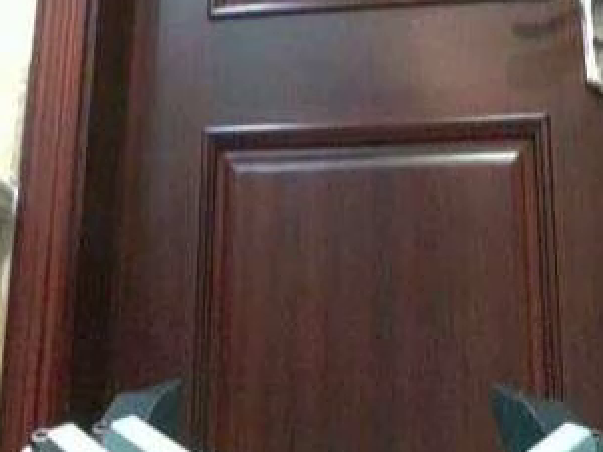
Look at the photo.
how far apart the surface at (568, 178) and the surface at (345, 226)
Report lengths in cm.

28.6 centimetres

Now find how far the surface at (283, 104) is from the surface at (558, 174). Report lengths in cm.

36.6 centimetres

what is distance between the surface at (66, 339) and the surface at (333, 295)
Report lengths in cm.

32.9 centimetres

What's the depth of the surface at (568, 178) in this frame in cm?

81.4 centimetres

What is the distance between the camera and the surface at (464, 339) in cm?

80.6 centimetres

